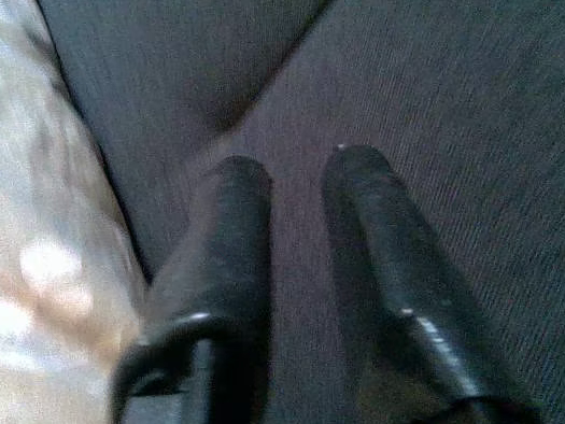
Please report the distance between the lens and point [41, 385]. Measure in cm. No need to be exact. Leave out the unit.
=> 15
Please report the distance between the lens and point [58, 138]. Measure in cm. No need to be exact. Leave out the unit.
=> 26
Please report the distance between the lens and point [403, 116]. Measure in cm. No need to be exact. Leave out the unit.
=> 15
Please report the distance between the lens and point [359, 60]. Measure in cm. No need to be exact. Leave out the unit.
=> 16
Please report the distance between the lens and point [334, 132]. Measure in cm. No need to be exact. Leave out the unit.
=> 17
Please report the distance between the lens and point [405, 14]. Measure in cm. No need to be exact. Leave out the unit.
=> 15
